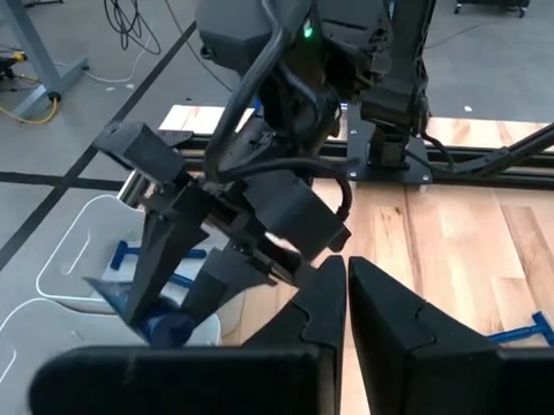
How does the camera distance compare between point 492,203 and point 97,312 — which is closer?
point 97,312

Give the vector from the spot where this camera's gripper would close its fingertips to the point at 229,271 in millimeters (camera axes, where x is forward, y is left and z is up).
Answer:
(154, 53, -24)

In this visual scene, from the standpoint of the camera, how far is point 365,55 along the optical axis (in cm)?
26.0

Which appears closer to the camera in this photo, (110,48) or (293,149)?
(293,149)

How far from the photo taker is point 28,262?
5.103 feet

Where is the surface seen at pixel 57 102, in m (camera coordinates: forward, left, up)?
(2.394, 1.325, 0.641)

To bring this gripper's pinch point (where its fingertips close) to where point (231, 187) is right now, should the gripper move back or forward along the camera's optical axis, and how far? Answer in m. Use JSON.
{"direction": "forward", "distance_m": 0.126}

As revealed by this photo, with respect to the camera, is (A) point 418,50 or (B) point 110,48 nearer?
(A) point 418,50

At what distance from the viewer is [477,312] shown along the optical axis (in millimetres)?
405

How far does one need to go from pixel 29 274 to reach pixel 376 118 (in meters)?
1.526

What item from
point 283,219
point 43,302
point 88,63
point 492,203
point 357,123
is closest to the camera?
point 283,219

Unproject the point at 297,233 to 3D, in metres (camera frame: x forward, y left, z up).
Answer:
(0.209, -0.012, -0.014)

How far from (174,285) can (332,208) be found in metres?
0.234

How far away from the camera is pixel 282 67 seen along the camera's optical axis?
8.30 inches

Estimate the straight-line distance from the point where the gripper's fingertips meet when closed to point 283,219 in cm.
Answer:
10.0

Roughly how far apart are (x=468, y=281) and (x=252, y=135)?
1.098 ft

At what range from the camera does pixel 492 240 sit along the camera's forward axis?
18.59 inches

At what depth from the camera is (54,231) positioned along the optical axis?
1.662m

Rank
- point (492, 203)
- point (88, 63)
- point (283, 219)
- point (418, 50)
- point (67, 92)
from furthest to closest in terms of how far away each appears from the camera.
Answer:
point (88, 63)
point (67, 92)
point (492, 203)
point (418, 50)
point (283, 219)

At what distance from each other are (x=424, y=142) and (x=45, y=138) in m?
2.164

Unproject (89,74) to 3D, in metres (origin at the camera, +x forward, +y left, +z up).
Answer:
(2.641, 1.255, 0.899)

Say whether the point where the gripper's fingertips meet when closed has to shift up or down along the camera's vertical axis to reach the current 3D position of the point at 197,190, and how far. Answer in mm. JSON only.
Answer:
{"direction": "up", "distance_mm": 30}

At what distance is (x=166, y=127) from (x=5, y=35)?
3.078 m

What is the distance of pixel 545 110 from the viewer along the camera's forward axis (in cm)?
210.8

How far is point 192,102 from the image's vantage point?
234.3cm

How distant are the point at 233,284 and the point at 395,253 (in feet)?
0.917

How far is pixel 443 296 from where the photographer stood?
42.2 cm
